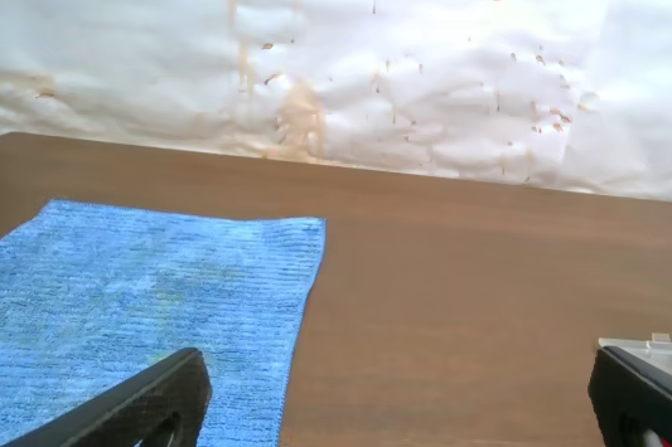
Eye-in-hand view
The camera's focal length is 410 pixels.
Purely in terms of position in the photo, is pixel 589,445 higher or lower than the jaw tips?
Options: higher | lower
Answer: lower
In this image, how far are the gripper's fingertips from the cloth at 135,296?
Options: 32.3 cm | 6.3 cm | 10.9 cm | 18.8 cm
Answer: 32.3 cm
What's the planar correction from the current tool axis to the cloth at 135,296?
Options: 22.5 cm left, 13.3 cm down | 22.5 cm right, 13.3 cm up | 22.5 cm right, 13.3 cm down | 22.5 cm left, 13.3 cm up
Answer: 22.5 cm left, 13.3 cm down
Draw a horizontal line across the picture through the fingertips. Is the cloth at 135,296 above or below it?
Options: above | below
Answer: above
